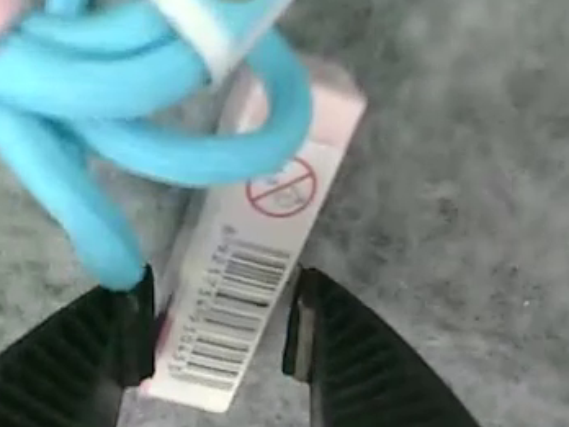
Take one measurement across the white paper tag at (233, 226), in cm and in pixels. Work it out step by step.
Physical size ≈ 1.9 cm
Edge pixels: (189, 209), (300, 254)
Size in the image = √((300 - 189)² + (254 - 209)²) = 120 px
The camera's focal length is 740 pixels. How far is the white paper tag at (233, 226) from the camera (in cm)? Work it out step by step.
Depth = focal length · physical size / size in the image = 740 · 1.9 / 120 = 11.7 cm
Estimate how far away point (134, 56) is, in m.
0.08
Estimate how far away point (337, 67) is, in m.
0.11
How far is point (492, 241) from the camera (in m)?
0.13
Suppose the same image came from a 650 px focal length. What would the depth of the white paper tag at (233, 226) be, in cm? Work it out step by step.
Depth = focal length · physical size / size in the image = 650 · 1.9 / 120 = 10.3 cm
